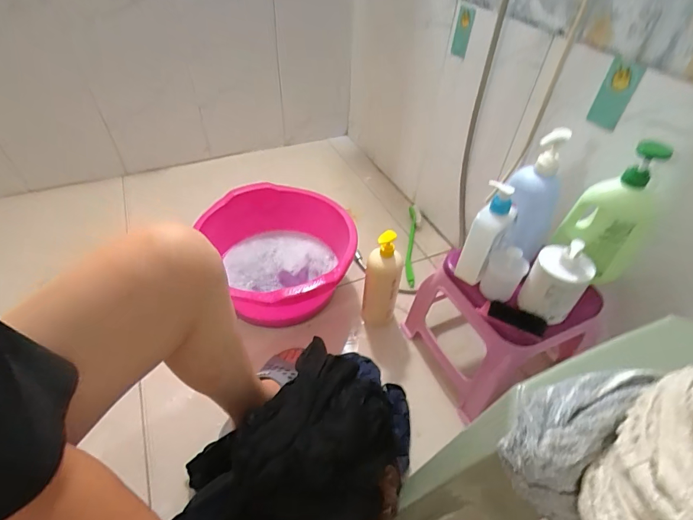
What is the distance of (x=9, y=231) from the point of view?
126.7 cm

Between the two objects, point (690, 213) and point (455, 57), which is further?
point (455, 57)

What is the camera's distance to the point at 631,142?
63.1 cm

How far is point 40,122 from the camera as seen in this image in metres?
1.428

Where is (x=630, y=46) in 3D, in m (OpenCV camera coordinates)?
(0.451, -0.339, 0.603)

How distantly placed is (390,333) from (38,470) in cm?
74.6

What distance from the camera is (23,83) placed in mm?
1309

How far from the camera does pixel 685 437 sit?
22.6cm

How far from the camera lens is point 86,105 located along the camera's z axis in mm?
1450

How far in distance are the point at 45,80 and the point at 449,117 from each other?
141.0cm

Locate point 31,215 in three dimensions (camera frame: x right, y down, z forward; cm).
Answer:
(-105.5, -14.9, 127.0)

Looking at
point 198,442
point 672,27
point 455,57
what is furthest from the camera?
point 455,57

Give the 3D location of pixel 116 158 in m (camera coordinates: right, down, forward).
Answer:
(-0.924, -0.408, 1.527)

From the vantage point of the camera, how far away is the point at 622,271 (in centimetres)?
67.7

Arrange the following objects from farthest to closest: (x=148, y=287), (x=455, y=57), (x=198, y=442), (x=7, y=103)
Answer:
(x=7, y=103) > (x=455, y=57) > (x=198, y=442) > (x=148, y=287)

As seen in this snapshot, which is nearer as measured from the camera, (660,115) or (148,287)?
(148,287)

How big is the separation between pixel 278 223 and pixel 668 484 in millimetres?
1006

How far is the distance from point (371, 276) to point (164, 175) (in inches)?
38.29

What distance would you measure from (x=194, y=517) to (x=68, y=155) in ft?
4.939

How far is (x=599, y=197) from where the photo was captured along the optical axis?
2.040ft

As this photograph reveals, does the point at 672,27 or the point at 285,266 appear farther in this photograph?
the point at 285,266

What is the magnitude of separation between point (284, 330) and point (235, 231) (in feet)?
1.235

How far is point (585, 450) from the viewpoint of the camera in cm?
25.7
